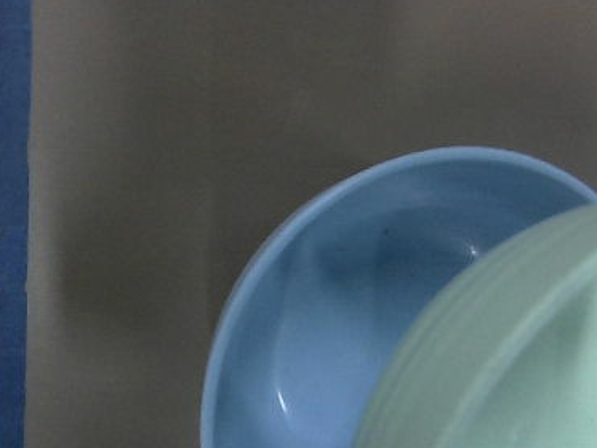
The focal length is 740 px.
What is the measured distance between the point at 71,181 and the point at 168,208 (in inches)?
1.14

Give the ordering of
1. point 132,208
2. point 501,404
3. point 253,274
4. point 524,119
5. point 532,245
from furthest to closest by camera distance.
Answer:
1. point 524,119
2. point 132,208
3. point 253,274
4. point 501,404
5. point 532,245

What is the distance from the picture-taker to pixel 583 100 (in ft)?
0.843

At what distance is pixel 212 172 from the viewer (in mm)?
223

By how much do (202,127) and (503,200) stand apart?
9.2cm

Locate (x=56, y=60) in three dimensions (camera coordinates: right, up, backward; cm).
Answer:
(-6.7, 4.6, -20.7)

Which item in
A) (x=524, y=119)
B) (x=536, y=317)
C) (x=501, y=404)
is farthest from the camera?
(x=524, y=119)

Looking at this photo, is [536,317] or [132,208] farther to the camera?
[132,208]

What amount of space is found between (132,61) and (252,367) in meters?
0.096

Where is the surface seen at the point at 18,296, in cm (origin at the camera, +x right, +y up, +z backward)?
(-8.1, -2.1, -21.2)

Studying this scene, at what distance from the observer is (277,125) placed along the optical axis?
22.7 centimetres

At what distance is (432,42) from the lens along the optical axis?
238mm

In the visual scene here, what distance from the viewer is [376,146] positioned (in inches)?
9.33

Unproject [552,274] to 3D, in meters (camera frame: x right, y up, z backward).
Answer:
(0.042, -0.008, -0.123)

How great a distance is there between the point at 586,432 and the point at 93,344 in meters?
0.137

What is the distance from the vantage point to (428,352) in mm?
132

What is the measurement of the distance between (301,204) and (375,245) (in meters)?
0.026

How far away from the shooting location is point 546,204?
20.9 cm

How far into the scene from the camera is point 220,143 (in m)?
0.222

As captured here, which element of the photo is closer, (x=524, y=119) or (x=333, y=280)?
(x=333, y=280)

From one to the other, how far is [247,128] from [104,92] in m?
0.043

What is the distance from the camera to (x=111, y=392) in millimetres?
223
